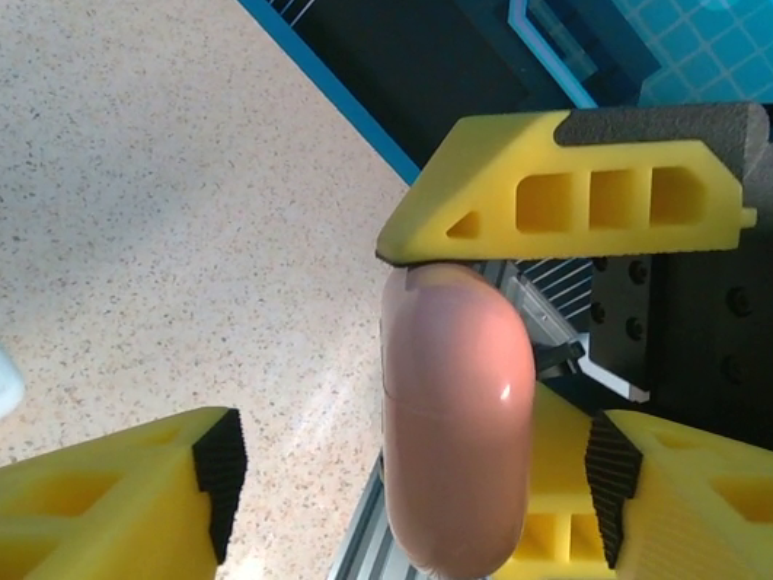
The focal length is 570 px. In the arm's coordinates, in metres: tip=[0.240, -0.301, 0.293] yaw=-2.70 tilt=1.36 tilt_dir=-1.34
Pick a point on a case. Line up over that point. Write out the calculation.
Case: at (454, 420)
Spot straight below the gripper: (415, 437)
Error right in the picture ≈ -0.011 m (measured parallel to the ground, though from here the point appears right of the landing spot)
Error up in the picture ≈ -0.008 m (measured parallel to the ground, though from here the point appears above the landing spot)
Picture right, in the arm's axes = (cos(yaw), sin(yaw)) = (cos(-2.70), sin(-2.70)) = (-0.904, -0.427)
Picture up, in the arm's axes = (-sin(yaw), cos(yaw)) = (0.427, -0.904)
Move = error right * picture right + error up * picture up = -0.011 * (-0.904, -0.427) + (-0.008) * (0.427, -0.904) = (0.007, 0.012) m
Goal = tip + move = (0.240, -0.301) + (0.007, 0.012) = (0.247, -0.289) m
Distance to move = sqrt(0.007^2 + 0.012^2) = 0.014 m
Lined up to begin with (within 0.02 m)? 0.014 < 0.02, so yes
